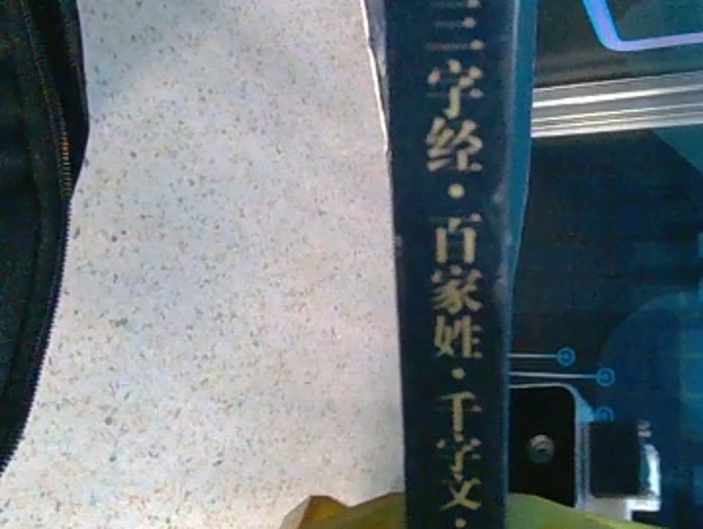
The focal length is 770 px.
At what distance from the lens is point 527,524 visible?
7.9 centimetres

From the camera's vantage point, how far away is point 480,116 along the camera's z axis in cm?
5.8

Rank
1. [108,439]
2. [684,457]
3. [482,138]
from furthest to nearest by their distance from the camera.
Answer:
1. [684,457]
2. [108,439]
3. [482,138]

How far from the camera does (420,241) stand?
61 millimetres

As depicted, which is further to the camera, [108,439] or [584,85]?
[584,85]

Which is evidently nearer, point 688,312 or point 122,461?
point 122,461

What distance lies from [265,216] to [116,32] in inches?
5.40

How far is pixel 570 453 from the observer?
227 millimetres

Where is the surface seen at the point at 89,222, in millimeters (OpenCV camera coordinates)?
(-114, -19, 351)

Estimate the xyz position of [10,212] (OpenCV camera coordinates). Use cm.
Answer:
(-10.9, -1.7, 26.1)

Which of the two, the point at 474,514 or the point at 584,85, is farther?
the point at 584,85

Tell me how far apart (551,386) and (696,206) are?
1.772 feet

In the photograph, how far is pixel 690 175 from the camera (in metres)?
0.71

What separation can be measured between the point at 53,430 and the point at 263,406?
144 millimetres

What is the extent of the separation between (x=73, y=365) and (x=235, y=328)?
0.360 ft

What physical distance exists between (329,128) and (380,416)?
0.22 meters

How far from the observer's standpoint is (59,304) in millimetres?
337

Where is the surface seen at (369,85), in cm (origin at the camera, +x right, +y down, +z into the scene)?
(1.5, -13.6, 58.0)

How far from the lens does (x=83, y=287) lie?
1.139 feet

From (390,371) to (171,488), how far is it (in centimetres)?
24.1

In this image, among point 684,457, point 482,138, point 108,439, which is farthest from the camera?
point 684,457

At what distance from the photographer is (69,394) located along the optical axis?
0.34 m

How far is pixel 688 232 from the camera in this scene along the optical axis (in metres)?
0.70
